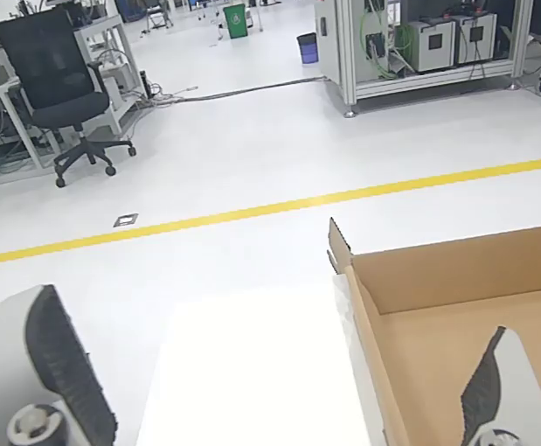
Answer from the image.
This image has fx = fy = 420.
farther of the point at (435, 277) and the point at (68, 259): point at (68, 259)
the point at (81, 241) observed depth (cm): 227
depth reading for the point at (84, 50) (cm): 325
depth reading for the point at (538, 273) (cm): 41
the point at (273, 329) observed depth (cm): 44
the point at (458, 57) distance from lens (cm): 313
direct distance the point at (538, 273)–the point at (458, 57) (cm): 315
